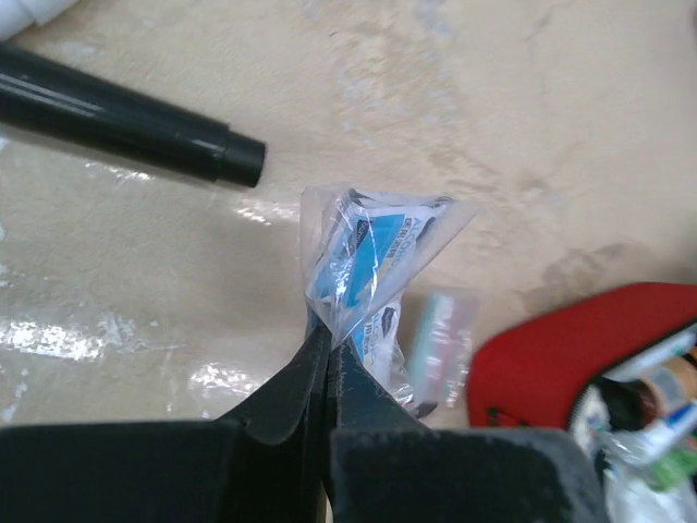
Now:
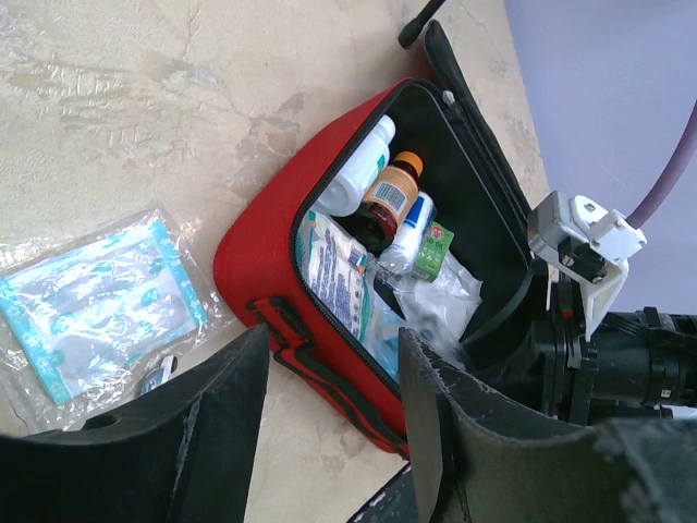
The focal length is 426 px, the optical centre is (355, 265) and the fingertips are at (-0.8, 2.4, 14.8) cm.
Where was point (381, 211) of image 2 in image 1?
[647, 396]
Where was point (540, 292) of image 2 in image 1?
out of view
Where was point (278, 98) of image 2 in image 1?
[601, 240]
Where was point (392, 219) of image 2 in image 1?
[655, 408]
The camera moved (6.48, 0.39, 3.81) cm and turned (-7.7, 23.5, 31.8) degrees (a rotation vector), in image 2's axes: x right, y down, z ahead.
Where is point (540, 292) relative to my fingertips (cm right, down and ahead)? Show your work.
Same point in image 1: out of view, so can't triangulate
Estimated depth: about 29.3 cm
Right of the camera = (x - centre x) * depth / focal length = (540 - 355) * 29.3 / 426 = 12.7 cm
Down from the camera = (y - centre y) * depth / focal length = (292 - 265) * 29.3 / 426 = 1.9 cm
From the fingertips = (right, down, depth) - fingertips = (12.7, 1.9, 29.3) - (-0.8, 2.4, 14.8) = (13.5, -0.5, 14.5) cm
Would the fingertips close on that exact spot? no
